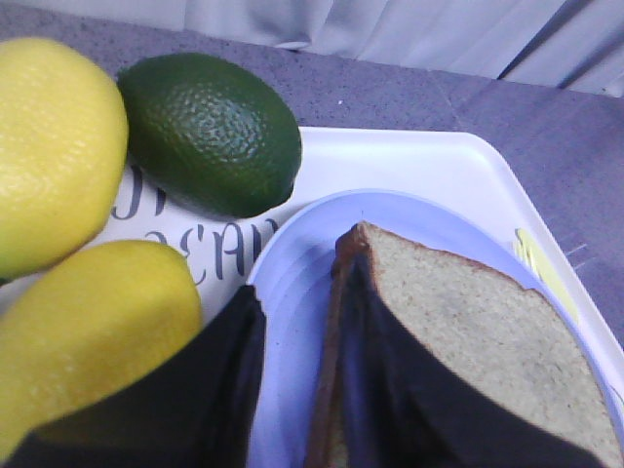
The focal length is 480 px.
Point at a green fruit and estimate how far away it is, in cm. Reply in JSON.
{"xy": [215, 136], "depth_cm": 19.9}
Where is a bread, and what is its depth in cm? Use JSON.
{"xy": [494, 338], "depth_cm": 20.9}
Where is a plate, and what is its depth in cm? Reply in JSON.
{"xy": [289, 275], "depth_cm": 23.0}
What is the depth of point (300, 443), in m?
0.192
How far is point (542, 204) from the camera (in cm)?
43.9
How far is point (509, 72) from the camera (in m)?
0.542
